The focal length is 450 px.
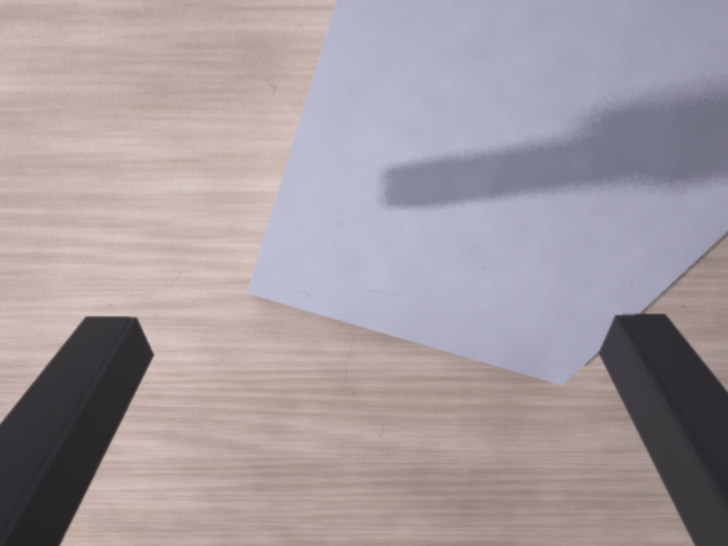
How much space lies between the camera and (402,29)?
0.084 m

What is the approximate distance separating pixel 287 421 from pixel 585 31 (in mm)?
160

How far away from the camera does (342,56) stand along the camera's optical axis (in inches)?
3.44

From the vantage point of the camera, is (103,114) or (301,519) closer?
(103,114)

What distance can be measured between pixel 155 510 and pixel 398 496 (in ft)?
0.405

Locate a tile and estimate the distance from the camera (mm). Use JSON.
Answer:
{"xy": [524, 149], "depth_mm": 98}

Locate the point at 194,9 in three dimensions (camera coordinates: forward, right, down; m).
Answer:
(0.090, -0.034, -0.052)

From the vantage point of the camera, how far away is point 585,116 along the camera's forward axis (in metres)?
0.093

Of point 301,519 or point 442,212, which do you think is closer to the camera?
point 442,212

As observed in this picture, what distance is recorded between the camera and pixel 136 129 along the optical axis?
10.7cm

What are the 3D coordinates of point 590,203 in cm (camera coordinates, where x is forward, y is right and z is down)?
(10.5, 5.4, -1.7)

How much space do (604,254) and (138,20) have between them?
0.391 ft

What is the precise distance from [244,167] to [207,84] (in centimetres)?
2.0

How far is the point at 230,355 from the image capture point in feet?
0.516

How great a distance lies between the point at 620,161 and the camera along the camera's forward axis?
9.9 cm

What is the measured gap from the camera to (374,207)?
0.109 metres

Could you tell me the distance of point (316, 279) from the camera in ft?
0.407
